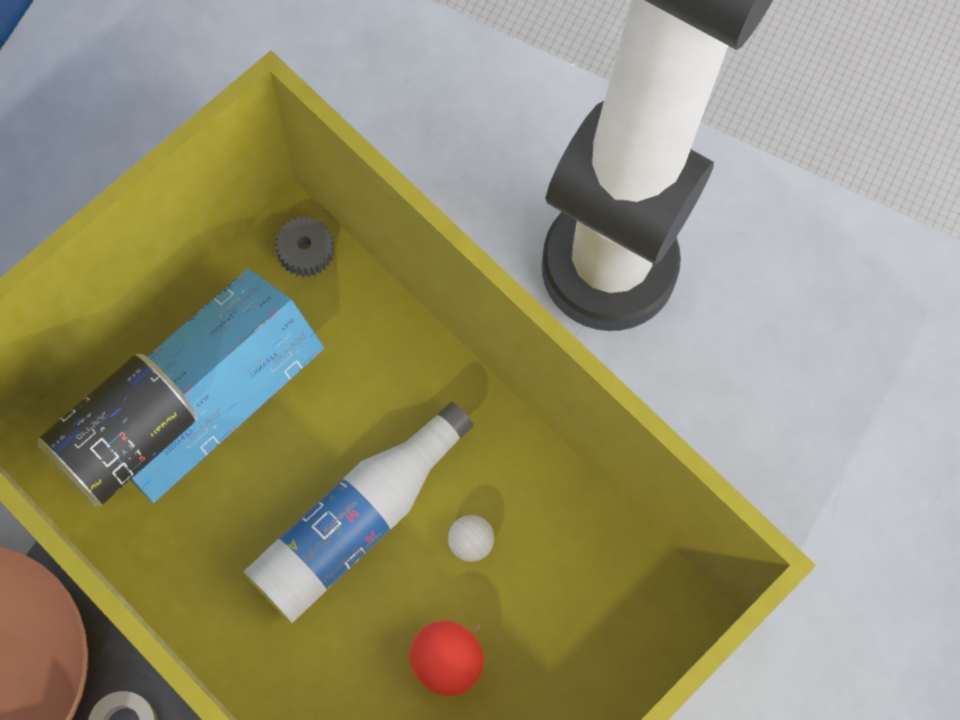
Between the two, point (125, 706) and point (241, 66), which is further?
point (241, 66)

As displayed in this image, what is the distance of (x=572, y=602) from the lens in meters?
1.46

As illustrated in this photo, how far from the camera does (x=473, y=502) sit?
1481 millimetres

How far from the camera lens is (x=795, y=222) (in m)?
1.57

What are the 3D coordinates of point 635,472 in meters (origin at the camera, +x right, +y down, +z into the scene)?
(0.129, 0.093, 1.392)

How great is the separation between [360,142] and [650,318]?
0.34 m

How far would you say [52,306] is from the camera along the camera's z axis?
1.38 metres

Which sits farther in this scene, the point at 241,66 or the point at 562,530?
the point at 241,66

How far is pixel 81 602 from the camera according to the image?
4.761 ft

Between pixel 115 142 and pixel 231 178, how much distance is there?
184 mm

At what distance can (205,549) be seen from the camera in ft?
4.80

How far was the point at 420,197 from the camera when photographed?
4.382 feet

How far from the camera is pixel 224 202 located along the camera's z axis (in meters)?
1.49

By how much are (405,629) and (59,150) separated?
0.56 meters

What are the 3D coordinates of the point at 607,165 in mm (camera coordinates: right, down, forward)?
(99, -151, 1300)

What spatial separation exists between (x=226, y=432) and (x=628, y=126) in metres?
0.46

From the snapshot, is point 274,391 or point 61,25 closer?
point 274,391
